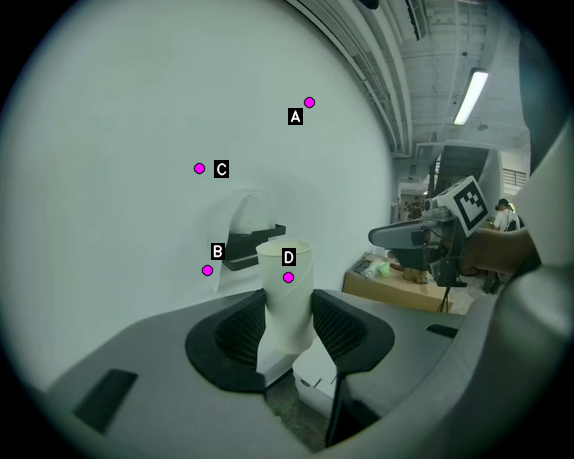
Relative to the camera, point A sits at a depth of 490 mm.
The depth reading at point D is 88 mm.
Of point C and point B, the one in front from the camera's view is point C.
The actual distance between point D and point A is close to 742 mm.
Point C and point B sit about 250 mm from each other.
